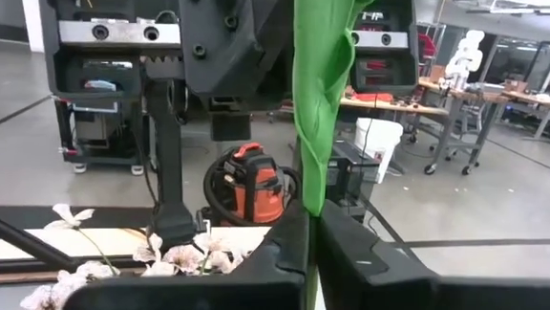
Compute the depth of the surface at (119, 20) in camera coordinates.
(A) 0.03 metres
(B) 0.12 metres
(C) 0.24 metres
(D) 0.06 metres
B
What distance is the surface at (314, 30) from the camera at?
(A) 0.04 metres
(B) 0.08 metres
B
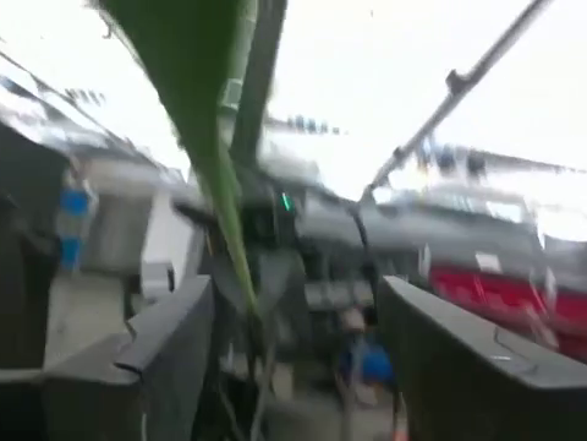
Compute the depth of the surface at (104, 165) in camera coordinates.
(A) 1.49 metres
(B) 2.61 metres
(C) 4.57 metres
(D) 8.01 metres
C
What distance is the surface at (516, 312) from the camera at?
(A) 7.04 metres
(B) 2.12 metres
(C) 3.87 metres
C
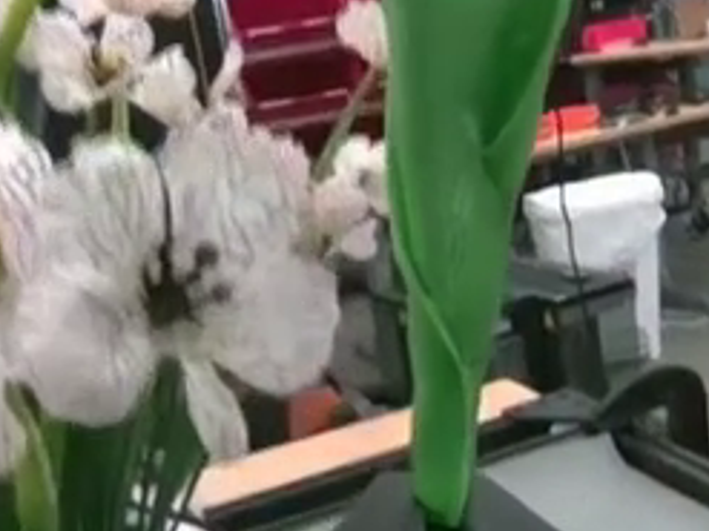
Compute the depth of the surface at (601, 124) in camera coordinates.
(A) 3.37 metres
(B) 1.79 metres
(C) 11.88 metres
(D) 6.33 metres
A
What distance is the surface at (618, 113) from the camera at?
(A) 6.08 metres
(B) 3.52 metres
B
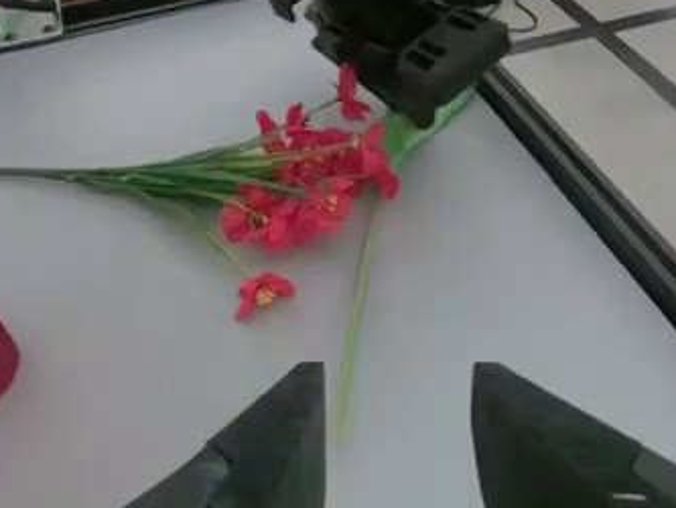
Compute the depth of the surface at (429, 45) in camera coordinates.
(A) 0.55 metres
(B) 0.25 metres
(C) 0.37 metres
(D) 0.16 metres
C
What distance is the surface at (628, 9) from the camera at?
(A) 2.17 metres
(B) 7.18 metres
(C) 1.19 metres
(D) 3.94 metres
A
